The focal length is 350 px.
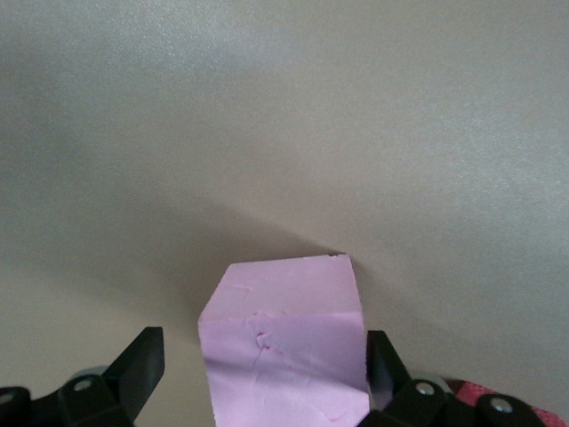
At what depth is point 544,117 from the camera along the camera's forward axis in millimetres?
155

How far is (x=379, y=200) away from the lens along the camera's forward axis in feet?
0.561

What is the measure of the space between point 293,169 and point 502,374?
162 mm

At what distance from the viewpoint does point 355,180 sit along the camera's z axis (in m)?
0.170

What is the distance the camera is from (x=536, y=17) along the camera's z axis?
0.145 metres

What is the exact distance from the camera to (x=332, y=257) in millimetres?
177

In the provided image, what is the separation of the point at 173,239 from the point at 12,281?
10.6 cm

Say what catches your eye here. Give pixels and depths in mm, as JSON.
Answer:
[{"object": "pink block", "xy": [283, 342], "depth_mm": 127}]

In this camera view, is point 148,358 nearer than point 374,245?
Yes

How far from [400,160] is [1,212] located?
0.217m

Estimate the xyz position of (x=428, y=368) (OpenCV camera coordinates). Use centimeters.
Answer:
(8.0, 8.5, 19.3)

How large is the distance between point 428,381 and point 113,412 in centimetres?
9.0

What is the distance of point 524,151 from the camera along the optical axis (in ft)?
0.522

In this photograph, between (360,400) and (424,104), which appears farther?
(424,104)

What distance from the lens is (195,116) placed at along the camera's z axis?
168 millimetres

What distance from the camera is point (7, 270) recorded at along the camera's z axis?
20.1 cm

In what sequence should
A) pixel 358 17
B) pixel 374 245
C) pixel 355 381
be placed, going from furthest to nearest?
pixel 374 245 → pixel 358 17 → pixel 355 381

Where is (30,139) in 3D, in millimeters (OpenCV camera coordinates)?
(-134, -41, 179)
